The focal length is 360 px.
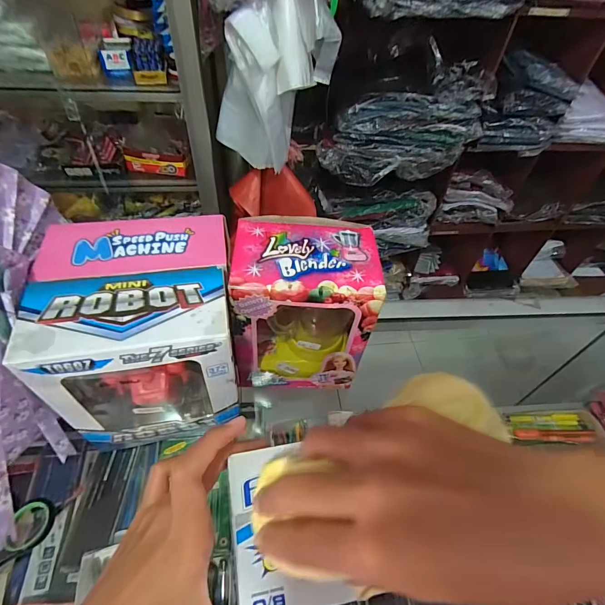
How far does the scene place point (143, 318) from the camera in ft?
0.710

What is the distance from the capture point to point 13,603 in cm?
38.3

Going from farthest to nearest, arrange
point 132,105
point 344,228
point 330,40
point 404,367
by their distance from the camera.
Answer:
point 404,367
point 132,105
point 330,40
point 344,228

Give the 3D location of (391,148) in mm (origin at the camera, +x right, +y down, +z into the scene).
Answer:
(230, -400, 937)

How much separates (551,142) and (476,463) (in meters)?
1.159

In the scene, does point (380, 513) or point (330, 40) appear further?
point (330, 40)

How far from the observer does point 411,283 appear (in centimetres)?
145.7

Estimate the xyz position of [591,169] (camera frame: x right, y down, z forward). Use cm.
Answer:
(89.8, -41.2, 112.0)

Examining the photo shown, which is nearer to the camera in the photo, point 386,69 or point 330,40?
point 330,40

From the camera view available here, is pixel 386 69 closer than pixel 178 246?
No

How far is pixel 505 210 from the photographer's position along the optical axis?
120.4cm

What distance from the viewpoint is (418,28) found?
89.0 centimetres

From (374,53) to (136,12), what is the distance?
590mm

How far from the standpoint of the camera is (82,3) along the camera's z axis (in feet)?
3.156

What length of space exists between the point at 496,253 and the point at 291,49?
4.057 feet

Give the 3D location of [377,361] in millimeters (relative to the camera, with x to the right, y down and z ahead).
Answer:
(354, 279, 1710)

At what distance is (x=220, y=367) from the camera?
240mm

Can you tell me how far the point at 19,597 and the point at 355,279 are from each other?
19.54 inches

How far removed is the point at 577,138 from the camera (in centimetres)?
102.5

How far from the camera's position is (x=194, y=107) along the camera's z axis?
76.4 centimetres

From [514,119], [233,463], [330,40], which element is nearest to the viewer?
[233,463]

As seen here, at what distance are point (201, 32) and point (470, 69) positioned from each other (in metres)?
0.649

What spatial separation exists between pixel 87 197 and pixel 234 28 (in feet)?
2.406
